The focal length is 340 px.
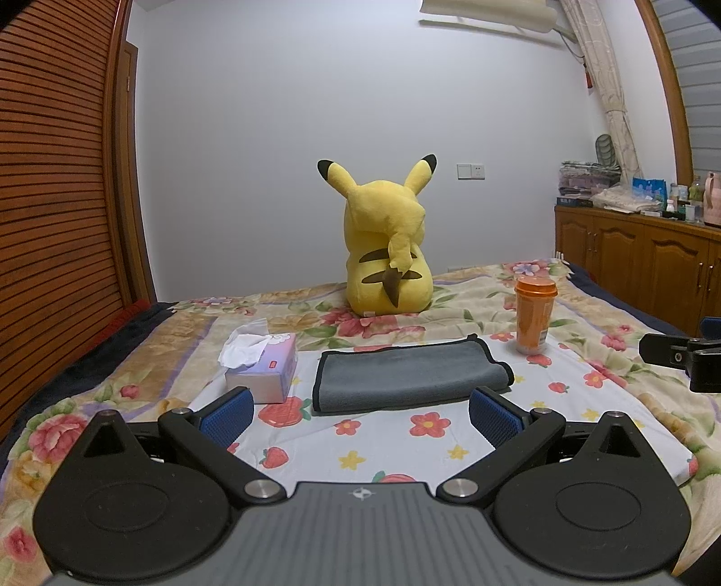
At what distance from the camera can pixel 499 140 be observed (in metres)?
1.683

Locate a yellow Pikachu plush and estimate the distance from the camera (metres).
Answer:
(388, 253), 0.843 metres

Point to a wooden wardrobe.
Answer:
(59, 203)

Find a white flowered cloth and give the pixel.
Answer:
[406,446]

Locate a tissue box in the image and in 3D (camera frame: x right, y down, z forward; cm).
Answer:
(264, 368), at (-14.9, 8.3, 48.0)

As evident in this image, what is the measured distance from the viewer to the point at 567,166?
1628 mm

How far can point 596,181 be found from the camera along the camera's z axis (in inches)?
57.63

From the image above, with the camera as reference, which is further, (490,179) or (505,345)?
(490,179)

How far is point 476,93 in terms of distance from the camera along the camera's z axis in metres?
1.585

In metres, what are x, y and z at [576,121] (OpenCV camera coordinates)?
(1.400, -1.258, 1.620)

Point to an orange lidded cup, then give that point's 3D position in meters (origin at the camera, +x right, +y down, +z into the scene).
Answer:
(534, 316), at (0.300, 0.007, 0.541)

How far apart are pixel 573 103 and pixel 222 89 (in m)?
2.195

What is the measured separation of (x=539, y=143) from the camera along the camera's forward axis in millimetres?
1681

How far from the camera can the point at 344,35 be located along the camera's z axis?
142.7 centimetres

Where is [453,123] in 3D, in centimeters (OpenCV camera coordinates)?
(50.5, -107.6, 164.6)

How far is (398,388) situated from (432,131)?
5.470 feet

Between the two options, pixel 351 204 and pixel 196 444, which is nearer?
pixel 196 444

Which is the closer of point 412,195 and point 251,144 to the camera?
point 412,195

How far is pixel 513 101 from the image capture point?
62.95 inches

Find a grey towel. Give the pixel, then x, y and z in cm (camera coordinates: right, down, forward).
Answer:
(408, 379), at (6.7, 10.3, 50.8)

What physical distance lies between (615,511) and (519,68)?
7.711ft

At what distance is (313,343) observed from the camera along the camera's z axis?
74.8cm

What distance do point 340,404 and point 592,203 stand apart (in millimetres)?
1817
